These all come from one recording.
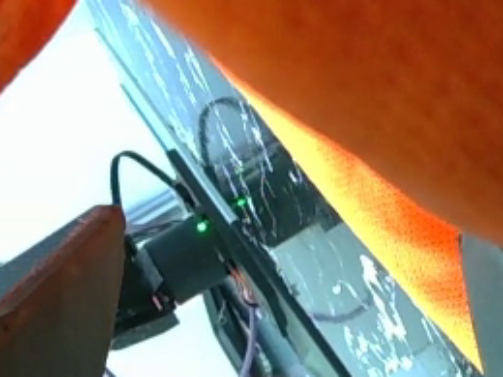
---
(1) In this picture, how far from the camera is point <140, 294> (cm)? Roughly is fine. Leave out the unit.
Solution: 63
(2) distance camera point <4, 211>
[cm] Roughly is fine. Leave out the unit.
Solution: 96
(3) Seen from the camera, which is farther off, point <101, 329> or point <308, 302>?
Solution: point <308, 302>
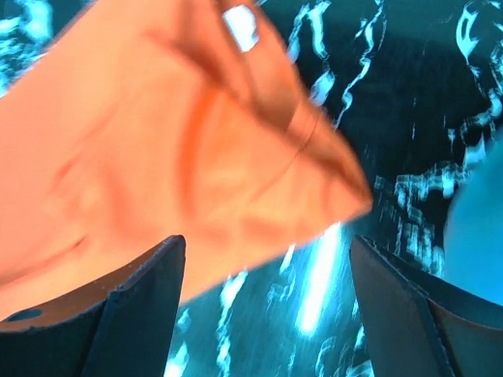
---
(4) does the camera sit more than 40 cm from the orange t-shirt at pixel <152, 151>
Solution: nope
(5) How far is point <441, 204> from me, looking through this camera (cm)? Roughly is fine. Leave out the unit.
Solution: 23
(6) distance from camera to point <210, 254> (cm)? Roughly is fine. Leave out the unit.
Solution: 28
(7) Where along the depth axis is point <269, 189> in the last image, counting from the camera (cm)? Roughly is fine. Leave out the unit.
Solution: 25
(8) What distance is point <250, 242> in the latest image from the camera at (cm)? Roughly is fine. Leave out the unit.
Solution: 27
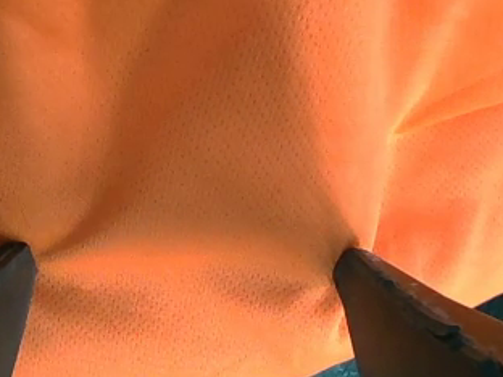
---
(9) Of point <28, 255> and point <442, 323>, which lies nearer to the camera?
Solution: point <442, 323>
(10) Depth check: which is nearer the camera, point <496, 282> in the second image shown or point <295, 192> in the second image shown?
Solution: point <496, 282> in the second image shown
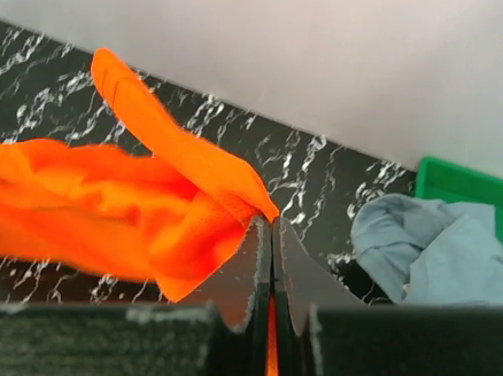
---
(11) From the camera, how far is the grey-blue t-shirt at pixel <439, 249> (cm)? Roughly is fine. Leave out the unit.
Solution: 56
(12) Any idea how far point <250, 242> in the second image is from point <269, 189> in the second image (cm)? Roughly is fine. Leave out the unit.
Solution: 4
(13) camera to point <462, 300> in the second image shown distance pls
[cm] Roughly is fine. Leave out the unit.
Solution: 8
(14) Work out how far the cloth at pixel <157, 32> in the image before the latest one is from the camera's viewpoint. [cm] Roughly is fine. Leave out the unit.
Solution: 12
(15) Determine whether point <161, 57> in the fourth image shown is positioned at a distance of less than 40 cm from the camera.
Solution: nope
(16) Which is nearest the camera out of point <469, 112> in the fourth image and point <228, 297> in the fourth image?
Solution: point <228, 297> in the fourth image
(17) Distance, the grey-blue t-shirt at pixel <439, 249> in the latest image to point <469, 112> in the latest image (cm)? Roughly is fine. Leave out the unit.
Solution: 24
